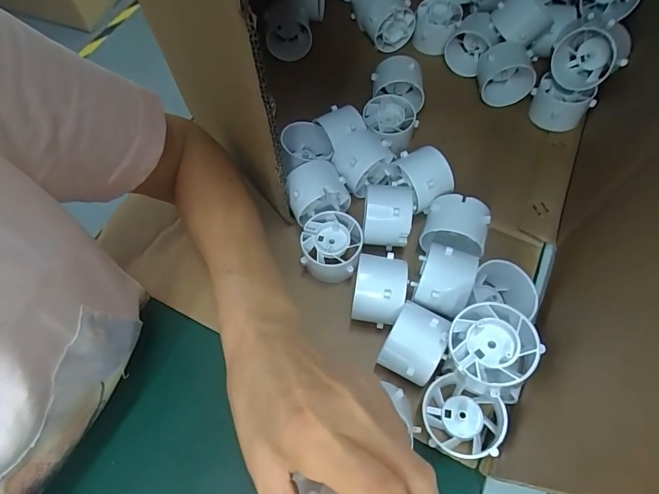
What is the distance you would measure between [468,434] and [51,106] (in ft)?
1.024

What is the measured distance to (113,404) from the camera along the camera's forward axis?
12.75 inches

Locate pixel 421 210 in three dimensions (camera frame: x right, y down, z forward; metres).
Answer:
(0.079, -0.031, 0.332)

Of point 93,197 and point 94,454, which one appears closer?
point 93,197

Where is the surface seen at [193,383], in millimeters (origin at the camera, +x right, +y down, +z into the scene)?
(-114, 114, 325)

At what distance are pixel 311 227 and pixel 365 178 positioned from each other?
0.065m

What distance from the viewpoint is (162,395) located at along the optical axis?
32.5 cm

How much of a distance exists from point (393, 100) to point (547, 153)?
158 millimetres

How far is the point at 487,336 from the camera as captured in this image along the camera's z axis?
0.231m

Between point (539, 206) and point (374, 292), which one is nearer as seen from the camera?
point (374, 292)

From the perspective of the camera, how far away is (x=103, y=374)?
0.772 feet

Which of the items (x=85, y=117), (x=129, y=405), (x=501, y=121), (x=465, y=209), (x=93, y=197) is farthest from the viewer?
(x=501, y=121)

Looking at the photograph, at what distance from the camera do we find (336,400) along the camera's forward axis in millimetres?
173

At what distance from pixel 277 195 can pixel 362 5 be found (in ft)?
0.963

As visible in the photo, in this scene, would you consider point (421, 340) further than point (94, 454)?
No

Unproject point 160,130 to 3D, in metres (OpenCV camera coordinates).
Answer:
(-0.111, -0.076, 0.254)

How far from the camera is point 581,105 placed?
0.351 metres

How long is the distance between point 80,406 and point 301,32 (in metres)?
0.409

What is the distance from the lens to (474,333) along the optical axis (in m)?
0.234

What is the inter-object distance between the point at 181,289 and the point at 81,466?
0.157 m

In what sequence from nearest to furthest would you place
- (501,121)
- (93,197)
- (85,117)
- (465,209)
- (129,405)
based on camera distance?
(85,117)
(93,197)
(465,209)
(129,405)
(501,121)

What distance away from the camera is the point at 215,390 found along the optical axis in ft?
1.058

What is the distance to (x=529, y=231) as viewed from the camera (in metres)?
0.335
